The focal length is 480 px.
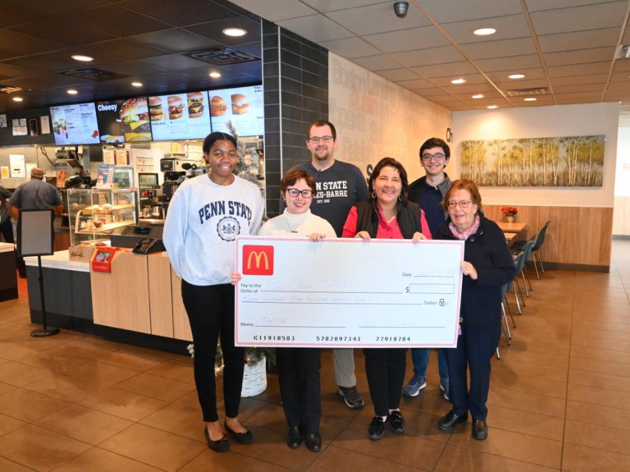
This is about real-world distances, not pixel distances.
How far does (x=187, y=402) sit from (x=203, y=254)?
1357 mm

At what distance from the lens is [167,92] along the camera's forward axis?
700 cm

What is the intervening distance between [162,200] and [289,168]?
374cm

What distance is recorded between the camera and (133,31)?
4355 millimetres

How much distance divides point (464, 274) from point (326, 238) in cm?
85

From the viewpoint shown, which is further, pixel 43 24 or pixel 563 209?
pixel 563 209

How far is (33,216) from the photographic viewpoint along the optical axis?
16.1ft

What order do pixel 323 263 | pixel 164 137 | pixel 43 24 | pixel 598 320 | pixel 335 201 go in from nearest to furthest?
pixel 323 263, pixel 335 201, pixel 43 24, pixel 598 320, pixel 164 137

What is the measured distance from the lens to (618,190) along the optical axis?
1301 cm

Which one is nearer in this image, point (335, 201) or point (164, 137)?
point (335, 201)

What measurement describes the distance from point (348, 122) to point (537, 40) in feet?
6.45

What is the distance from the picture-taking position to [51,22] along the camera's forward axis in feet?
13.4

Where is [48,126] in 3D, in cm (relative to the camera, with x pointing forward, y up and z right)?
(831, 189, -460)

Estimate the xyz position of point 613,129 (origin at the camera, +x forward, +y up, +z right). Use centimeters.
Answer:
(830, 184, 515)

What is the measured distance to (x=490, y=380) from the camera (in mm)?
3871

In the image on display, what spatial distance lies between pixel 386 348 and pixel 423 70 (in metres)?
4.01

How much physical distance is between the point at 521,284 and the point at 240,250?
20.0ft

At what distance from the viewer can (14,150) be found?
31.9 ft

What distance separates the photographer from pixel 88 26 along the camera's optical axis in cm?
420

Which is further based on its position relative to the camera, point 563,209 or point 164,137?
point 563,209

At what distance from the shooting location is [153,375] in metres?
3.89

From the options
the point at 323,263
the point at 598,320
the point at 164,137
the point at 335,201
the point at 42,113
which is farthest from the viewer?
the point at 42,113

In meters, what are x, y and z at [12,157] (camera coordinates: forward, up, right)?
(9.75, 1.60, -6.11)
